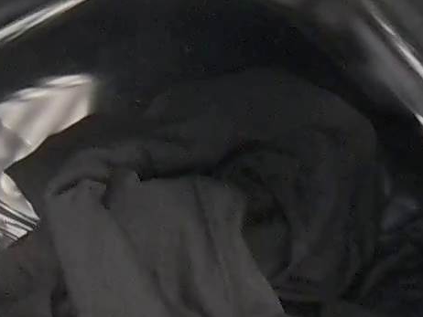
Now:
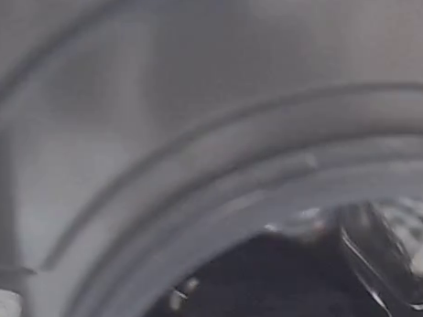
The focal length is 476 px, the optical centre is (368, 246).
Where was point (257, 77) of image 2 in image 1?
out of view
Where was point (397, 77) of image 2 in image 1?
out of view
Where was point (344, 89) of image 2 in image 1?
out of view
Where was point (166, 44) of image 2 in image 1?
out of view
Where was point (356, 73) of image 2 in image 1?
out of view
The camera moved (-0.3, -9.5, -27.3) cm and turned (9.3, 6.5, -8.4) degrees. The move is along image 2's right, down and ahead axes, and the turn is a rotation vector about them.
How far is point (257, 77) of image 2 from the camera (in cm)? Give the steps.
Same point in image 1: out of view, so can't triangulate
Depth by eye: about 13.8 cm
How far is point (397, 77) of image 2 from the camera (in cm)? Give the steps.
Same point in image 1: out of view, so can't triangulate
Depth by eye: about 15.0 cm
